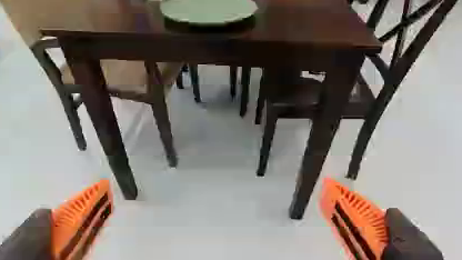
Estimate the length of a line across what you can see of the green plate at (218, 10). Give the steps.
Real size ≈ 24.5 cm
Opposite edges: (161, 10), (257, 10)
Apparent size = 257 - 161 = 96 px
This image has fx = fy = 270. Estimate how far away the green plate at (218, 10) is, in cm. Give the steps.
Distance from the camera = focal length * real size / apparent size = 270 * 24.5 / 96 = 68.9 cm
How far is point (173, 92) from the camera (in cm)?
165.9
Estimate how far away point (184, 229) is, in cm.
99.5
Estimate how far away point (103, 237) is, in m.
0.971
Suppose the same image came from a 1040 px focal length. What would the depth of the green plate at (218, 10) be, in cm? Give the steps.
Distance from the camera = focal length * real size / apparent size = 1040 * 24.5 / 96 = 265.4 cm
